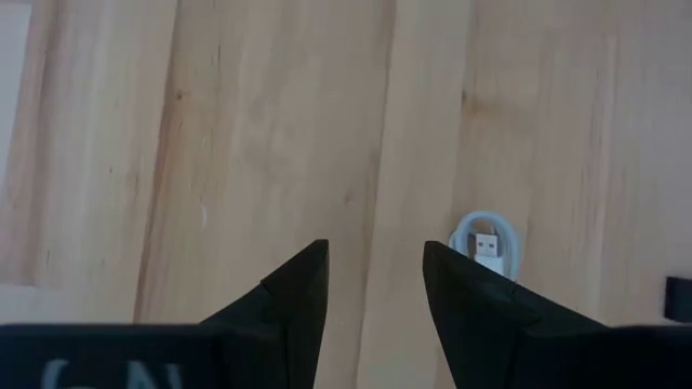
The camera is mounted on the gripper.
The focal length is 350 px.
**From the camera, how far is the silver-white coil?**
about 8.0 inches

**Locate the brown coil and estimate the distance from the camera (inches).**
not in the image

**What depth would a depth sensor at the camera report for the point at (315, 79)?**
about 9.0 inches

